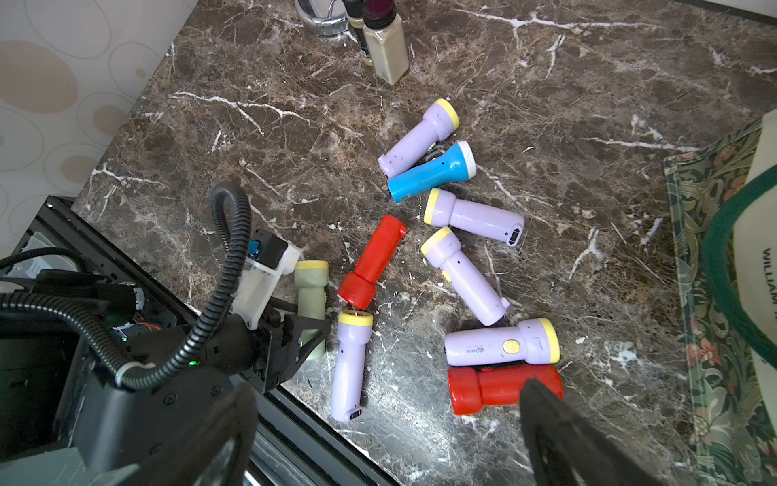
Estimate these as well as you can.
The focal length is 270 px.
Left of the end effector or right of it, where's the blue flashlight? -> Right.
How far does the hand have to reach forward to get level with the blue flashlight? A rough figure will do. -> Roughly 295 mm.
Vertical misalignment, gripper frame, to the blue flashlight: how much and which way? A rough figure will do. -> Up by 3 mm.
